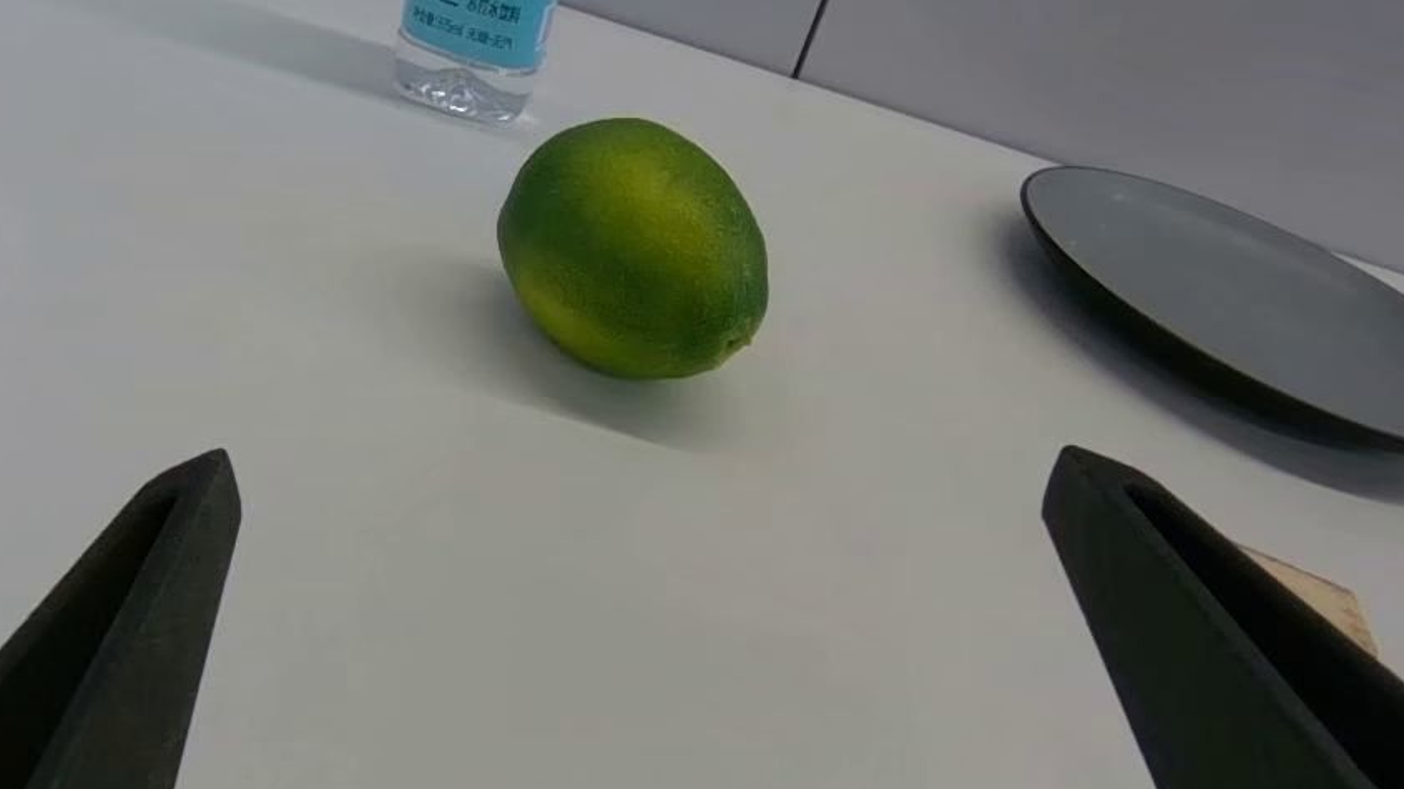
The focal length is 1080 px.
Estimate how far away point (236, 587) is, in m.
0.22
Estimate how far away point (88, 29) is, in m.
0.41
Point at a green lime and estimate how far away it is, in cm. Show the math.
Pixel: (630, 231)
Edges: (557, 135), (712, 368)
Span in the image = √((712 - 557)² + (368 - 135)²) = 280 px
Physical span ≈ 7.6 cm
Distance = focal length · physical span / span in the image = 1080 · 7.6 / 280 = 29.3 cm
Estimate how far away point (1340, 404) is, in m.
0.45
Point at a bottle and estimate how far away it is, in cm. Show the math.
Pixel: (474, 62)
Edges: (406, 3), (549, 23)
Span in the image = √((549 - 406)² + (23 - 3)²) = 144 px
Physical span ≈ 5.6 cm
Distance = focal length · physical span / span in the image = 1080 · 5.6 / 144 = 42.0 cm
